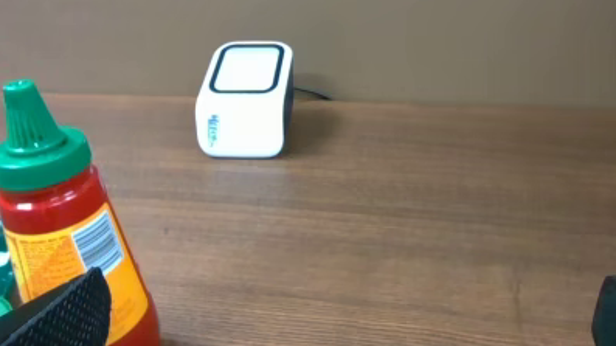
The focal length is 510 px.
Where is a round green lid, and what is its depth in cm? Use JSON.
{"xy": [41, 155], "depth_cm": 22.0}
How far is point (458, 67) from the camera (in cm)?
60.9
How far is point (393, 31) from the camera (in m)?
0.601
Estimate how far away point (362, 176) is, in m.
0.482
